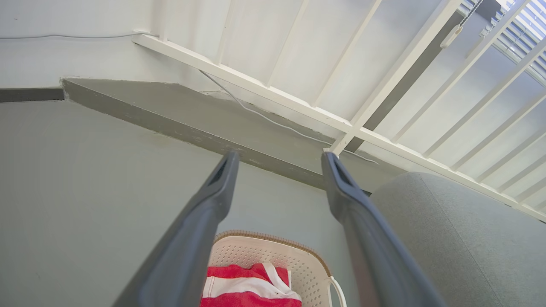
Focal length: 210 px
Depth to the spot at pixel (202, 33), please. (in cm)
81.1 cm
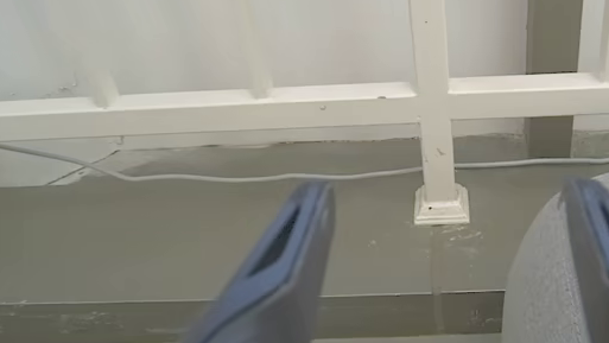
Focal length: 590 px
Depth to the spot at pixel (304, 20), please. (in cm)
92.3 cm
